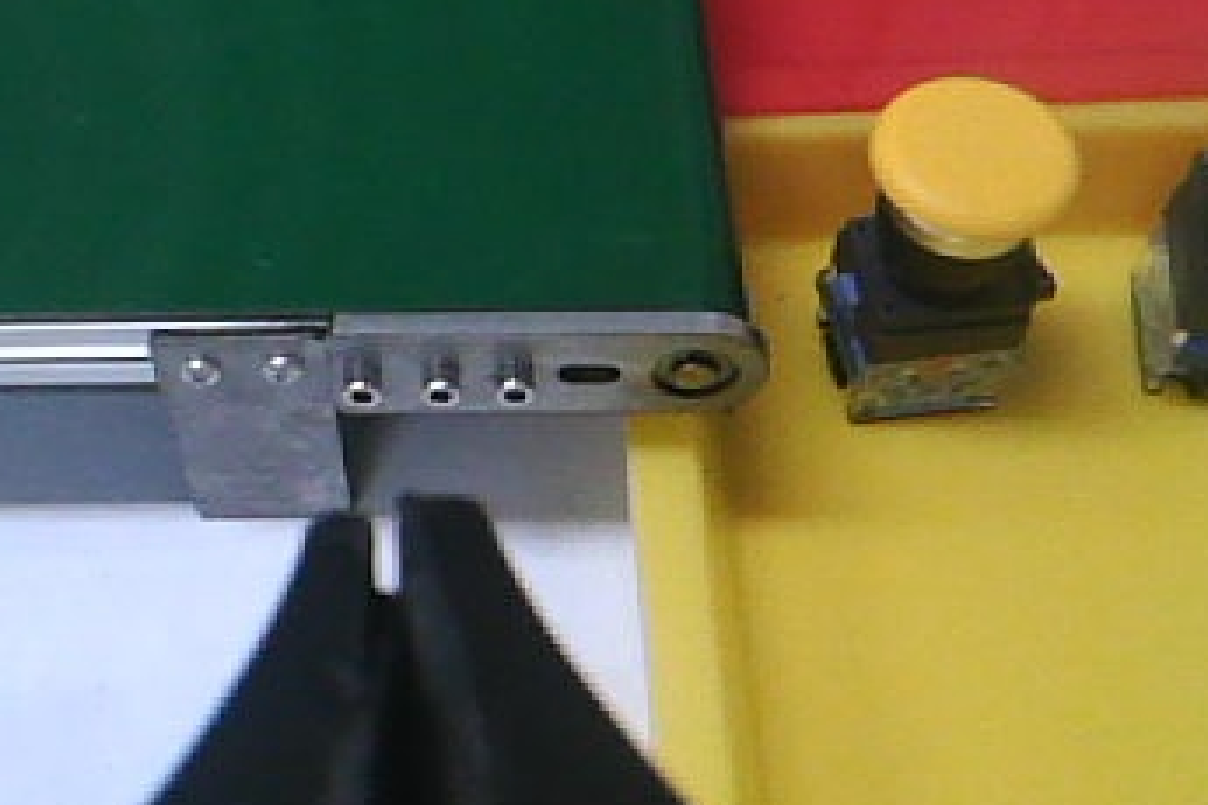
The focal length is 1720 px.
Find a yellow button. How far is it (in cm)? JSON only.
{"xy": [971, 159], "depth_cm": 32.2}
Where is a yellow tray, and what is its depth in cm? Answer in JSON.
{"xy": [1097, 687], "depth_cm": 33.6}
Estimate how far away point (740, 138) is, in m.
0.393
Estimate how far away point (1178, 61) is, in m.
0.402
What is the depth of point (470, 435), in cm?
38.2
